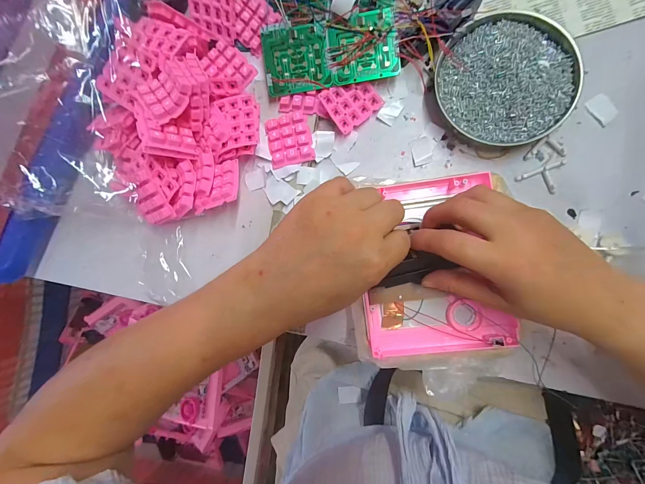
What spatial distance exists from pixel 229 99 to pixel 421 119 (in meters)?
0.211

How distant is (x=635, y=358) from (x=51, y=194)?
0.557m

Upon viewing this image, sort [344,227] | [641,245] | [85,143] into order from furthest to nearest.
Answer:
[85,143]
[641,245]
[344,227]

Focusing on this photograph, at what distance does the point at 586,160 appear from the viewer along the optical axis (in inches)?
11.73

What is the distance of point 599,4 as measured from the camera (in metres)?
0.303

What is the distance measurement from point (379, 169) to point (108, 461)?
34.4 cm

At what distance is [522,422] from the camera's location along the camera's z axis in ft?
1.114

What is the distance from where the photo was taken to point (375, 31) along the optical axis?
0.304 metres

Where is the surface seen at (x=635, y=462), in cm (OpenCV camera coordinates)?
(58.0, 40.8, 53.8)

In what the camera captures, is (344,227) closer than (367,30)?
Yes

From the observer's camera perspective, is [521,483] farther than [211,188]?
No

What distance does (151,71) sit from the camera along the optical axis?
0.292m

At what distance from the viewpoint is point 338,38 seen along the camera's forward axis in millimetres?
311

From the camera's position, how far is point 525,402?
1.154 ft

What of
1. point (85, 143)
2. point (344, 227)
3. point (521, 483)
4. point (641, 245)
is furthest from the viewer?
point (85, 143)

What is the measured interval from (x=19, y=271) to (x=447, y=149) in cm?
52.5

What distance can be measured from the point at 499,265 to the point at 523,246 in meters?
0.021

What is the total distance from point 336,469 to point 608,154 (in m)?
0.398

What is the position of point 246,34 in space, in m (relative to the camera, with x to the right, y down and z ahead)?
(-0.087, -0.240, 0.336)

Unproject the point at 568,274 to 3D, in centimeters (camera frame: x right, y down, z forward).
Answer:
(16.3, 2.1, 19.2)

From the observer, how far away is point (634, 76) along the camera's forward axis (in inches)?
11.73

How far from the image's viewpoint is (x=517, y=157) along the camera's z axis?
310 mm
